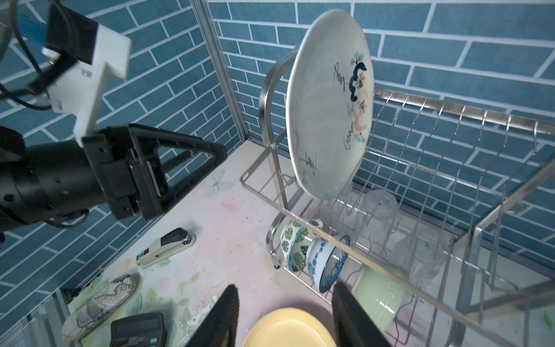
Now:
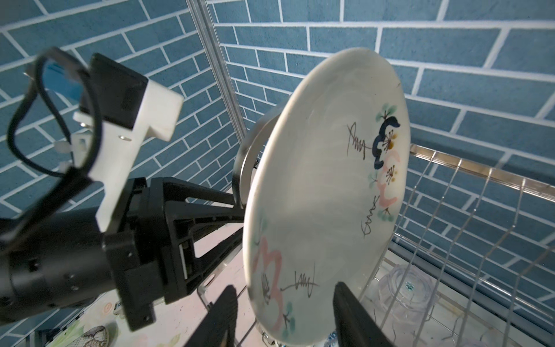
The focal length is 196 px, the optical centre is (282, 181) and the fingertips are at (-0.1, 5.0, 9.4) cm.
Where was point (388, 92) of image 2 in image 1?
[357, 42]
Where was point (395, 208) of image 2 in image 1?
[365, 133]
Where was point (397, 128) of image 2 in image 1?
[365, 72]
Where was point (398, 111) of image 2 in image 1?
[364, 58]
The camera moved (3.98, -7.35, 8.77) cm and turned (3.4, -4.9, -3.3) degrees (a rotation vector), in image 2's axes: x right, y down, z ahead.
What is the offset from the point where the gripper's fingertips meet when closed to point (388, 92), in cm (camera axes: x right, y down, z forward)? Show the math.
Match in image 1: (357, 42)
Lens distortion: small, but non-square pixels can throw off triangulation
Estimated depth ≈ 15.2 cm
Right of the camera ≈ 8.3 cm
Down from the camera ≈ -6.5 cm
Offset = (right, down, depth) - fingertips = (8.3, -6.5, 15.2) - (-0.1, 5.0, 9.4) = (8.4, -11.5, 5.8) cm
Is that point where the fingertips would close? no
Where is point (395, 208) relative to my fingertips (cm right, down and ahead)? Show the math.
Match in image 1: (365, 133)
Lens distortion: small, but non-square pixels can throw off triangulation
Estimated depth ≈ 21.8 cm
Right of the camera ≈ 12.5 cm
Down from the camera ≈ 2.8 cm
Offset = (right, down, depth) - fingertips = (12.5, 2.8, 21.8) - (-0.1, 5.0, 9.4) = (12.6, -2.2, 12.4) cm
Is that point where the fingertips would close? no
